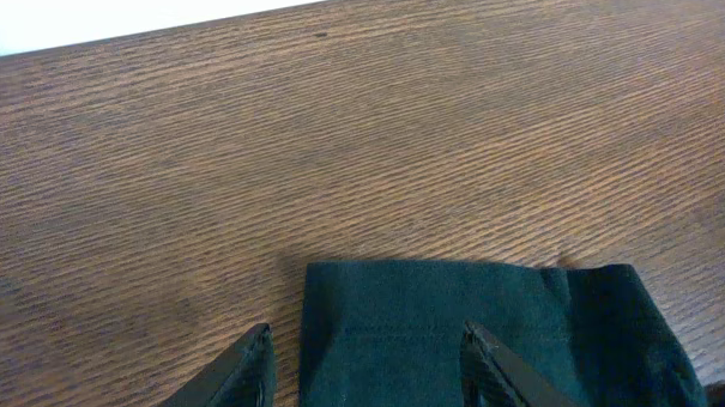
What distance is pixel (477,199) from the camera at? Tell me briefly.
The depth is 15.6 cm.
How far apart, point to point, are pixel (477,199) and pixel (340,166)? Tell me briefly.
~5.6 cm
What's the camera's distance to pixel (650,359)? Tell me briefly.
Roughly 13.3 cm from the viewpoint.
Could you estimate how far pixel (94,79) is from the camera? Tell me briefly.
14.9 cm or so.
I'm wondering how far pixel (442,356) is from pixel (296,8). Tell me briefly.
They're about 16.0 cm apart.
